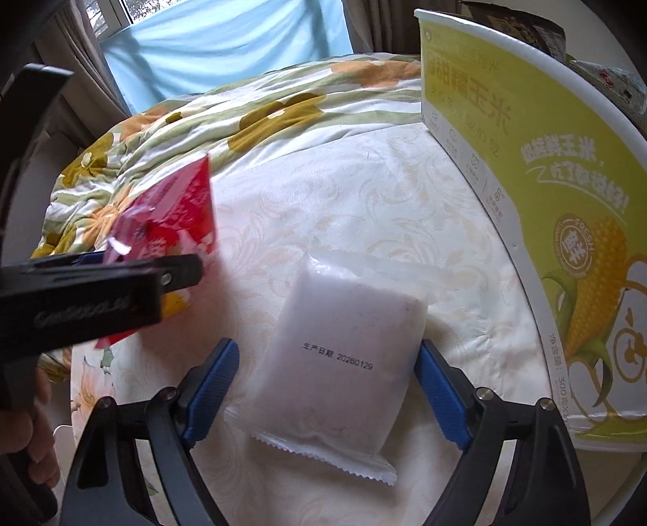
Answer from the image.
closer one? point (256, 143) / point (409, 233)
Point (409, 233) is closest.
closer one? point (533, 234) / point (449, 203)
Point (533, 234) is closest.
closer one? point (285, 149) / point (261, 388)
Point (261, 388) is closest.
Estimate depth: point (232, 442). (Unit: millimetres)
Looks like 102 mm.
